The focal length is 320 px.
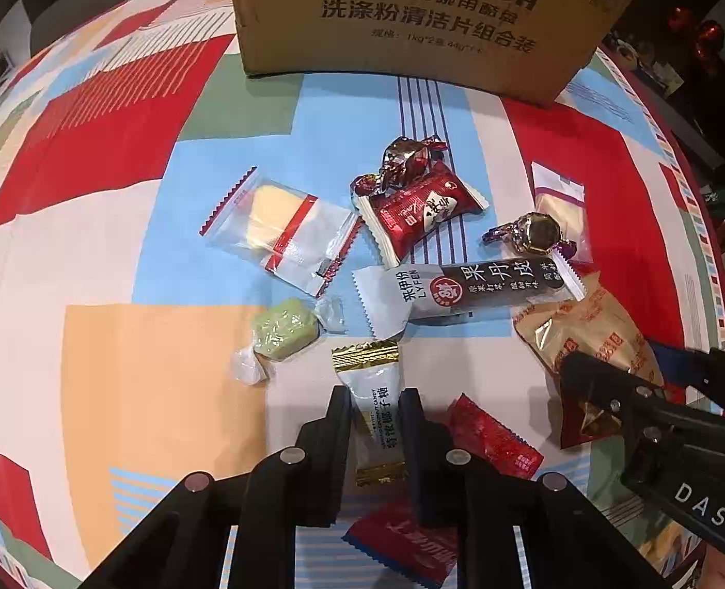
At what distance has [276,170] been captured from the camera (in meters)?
0.152

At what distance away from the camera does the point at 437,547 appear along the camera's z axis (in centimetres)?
9.0

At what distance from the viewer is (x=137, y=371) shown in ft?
0.385

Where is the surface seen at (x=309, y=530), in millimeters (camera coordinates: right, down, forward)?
(-24, 100, 107)

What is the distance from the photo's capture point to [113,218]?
0.448 ft

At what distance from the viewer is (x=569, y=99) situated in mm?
211

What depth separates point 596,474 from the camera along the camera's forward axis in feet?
0.403

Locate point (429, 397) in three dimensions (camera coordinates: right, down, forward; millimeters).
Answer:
(28, 44, 128)

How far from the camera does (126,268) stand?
13.0 centimetres

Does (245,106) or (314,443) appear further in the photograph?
(245,106)

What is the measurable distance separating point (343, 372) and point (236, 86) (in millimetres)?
195

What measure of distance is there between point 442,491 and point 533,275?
105 mm

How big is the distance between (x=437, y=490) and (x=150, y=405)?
12.5 centimetres

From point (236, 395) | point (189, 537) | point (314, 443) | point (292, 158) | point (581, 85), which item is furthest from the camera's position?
point (581, 85)

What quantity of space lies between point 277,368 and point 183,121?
16.7cm

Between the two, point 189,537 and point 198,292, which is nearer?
point 189,537

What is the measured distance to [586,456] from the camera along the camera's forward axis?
125 mm
